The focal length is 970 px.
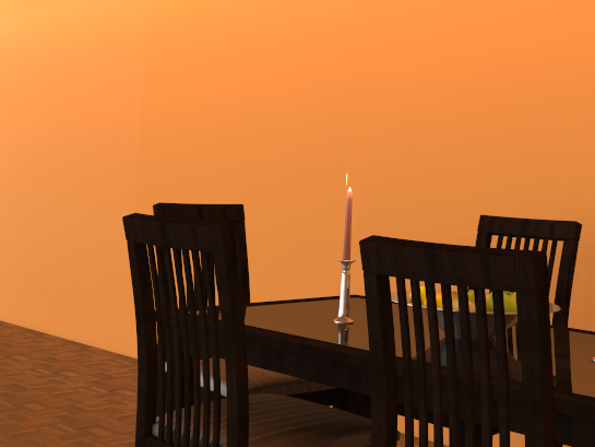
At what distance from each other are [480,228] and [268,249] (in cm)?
142

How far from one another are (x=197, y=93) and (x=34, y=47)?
1.42 metres

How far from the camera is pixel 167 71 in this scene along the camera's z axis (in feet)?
14.3

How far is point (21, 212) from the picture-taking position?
17.3 feet

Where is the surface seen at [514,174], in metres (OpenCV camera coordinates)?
(0.69, -0.16, 3.13)

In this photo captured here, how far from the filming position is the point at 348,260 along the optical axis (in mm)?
2062

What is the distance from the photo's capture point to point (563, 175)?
3.01 m

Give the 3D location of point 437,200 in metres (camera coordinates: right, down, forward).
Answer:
(0.47, -0.08, 3.34)

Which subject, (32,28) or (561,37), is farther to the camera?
(32,28)

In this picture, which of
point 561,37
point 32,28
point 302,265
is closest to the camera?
point 561,37

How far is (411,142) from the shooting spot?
134 inches

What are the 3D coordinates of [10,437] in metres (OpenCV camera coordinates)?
(-0.93, 0.69, 3.10)

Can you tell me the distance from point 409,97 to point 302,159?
0.55m

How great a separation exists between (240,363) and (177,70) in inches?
112

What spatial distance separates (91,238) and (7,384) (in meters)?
1.11

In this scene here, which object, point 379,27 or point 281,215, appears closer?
point 379,27

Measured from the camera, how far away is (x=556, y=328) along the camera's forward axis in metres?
2.15

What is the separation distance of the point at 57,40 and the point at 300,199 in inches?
77.2

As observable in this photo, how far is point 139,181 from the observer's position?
4509mm

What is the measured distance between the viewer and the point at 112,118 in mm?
4657

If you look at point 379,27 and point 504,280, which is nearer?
point 504,280

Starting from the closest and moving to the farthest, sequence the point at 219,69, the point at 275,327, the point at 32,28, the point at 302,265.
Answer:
1. the point at 275,327
2. the point at 302,265
3. the point at 219,69
4. the point at 32,28

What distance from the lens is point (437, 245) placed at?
1313mm
